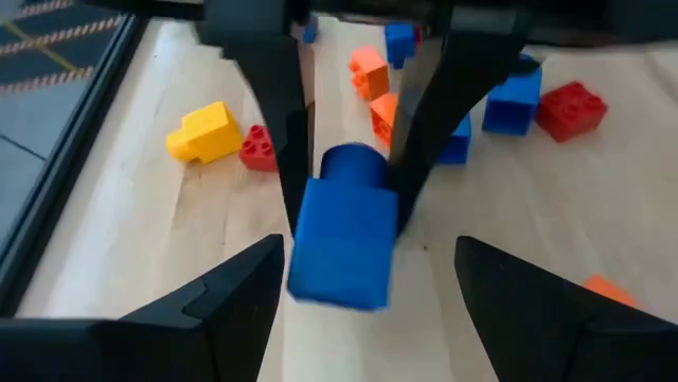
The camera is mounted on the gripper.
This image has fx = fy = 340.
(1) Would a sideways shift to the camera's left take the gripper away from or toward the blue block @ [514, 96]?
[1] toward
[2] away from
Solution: 2
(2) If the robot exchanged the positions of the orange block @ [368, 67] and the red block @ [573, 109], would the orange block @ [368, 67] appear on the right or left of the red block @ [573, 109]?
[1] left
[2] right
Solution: 2
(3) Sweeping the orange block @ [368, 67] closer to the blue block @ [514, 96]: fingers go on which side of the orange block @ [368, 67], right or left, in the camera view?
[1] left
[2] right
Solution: 1
